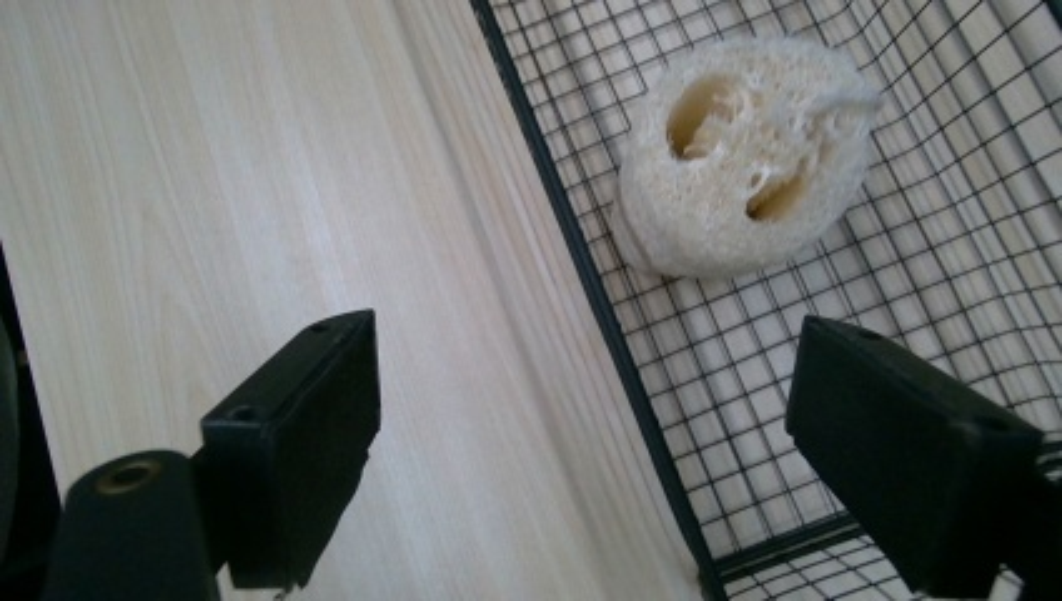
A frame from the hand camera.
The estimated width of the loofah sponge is 5.9 centimeters.
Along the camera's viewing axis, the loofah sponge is 14.5 centimeters out.
